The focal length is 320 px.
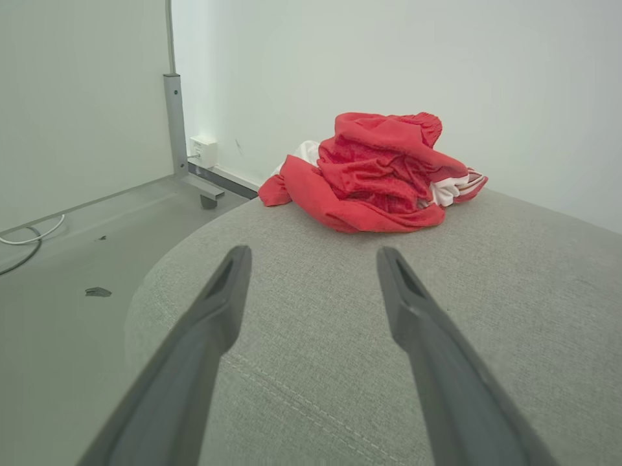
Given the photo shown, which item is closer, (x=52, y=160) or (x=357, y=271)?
(x=357, y=271)

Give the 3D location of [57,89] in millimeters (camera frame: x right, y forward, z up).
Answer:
(-608, 728, 347)

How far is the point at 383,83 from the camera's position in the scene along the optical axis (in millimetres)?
756

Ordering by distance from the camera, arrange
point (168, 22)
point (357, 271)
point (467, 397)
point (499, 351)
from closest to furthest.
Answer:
point (467, 397) < point (499, 351) < point (357, 271) < point (168, 22)

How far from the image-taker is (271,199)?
0.404 m

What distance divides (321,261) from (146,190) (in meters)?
1.056

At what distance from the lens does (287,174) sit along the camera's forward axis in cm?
37.6

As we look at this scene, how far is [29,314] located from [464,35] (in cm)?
107.1

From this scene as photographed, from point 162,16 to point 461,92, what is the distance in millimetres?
815

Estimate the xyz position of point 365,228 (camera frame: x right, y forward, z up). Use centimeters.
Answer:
(5.5, 32.0, 0.4)

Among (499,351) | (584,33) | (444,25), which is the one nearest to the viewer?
(499,351)

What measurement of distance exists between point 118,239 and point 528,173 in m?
1.051

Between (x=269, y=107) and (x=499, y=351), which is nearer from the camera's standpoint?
(x=499, y=351)

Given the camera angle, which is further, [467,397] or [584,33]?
[584,33]

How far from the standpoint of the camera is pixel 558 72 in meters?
0.586

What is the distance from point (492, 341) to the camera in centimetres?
25.0

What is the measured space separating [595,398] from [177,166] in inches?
44.66

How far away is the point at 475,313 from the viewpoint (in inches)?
10.66

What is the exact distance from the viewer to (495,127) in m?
0.669

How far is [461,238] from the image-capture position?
1.184 ft

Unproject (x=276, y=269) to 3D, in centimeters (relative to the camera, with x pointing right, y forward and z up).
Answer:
(-3.3, 30.5, -3.6)

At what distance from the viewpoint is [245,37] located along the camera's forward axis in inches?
35.52

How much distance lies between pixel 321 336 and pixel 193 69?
3.453ft
